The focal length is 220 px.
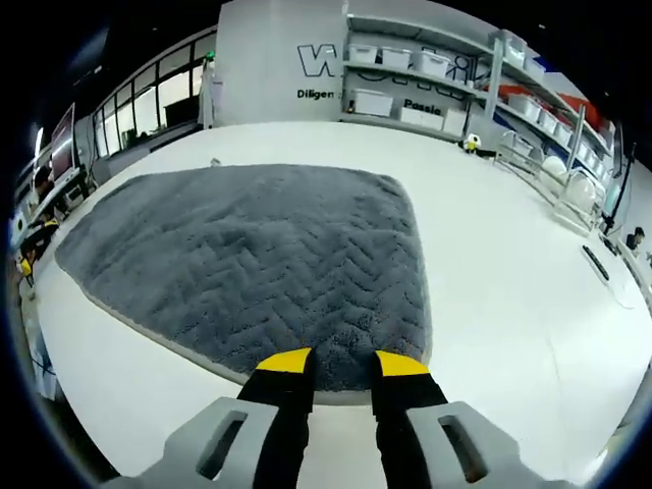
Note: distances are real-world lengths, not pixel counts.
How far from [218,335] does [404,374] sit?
4.53 inches

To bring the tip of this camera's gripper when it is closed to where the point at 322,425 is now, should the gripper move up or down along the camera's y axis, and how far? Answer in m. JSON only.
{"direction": "down", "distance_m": 0.037}

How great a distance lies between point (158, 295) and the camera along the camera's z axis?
132 millimetres

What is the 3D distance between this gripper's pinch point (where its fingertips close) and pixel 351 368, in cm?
2.0

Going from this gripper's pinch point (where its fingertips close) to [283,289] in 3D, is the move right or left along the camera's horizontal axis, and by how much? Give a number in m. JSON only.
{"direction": "left", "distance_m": 0.051}

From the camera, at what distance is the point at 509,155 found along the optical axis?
2.000 ft

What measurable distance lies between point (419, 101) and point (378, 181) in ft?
8.319

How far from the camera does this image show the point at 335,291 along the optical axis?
151 millimetres

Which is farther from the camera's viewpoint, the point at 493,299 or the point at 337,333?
the point at 493,299

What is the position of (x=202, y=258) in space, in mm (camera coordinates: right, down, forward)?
(-123, 3, 168)

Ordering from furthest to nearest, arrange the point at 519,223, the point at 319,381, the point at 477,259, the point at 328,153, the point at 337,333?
1. the point at 328,153
2. the point at 519,223
3. the point at 477,259
4. the point at 337,333
5. the point at 319,381

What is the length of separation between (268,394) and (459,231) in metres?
0.261

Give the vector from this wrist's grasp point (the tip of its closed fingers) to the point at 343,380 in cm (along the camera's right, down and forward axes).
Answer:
(-0.8, 1.4, -2.2)

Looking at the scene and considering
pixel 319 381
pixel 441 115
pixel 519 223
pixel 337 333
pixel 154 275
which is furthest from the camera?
pixel 441 115

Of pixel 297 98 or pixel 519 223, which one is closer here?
pixel 519 223

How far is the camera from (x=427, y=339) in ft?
0.412

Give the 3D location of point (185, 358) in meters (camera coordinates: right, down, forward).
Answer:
(-0.103, 0.070, 0.107)

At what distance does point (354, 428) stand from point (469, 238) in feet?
0.771

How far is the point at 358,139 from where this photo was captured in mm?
591

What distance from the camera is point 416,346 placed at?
0.119 meters

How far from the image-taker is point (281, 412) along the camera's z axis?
5.8 cm

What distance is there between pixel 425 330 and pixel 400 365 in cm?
4.8

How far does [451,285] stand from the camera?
172mm

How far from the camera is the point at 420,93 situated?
187.8 cm

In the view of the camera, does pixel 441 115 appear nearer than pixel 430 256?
No

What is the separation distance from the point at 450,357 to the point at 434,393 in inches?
2.82

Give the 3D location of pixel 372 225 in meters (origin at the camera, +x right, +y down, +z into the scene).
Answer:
(0.033, -0.028, 0.208)
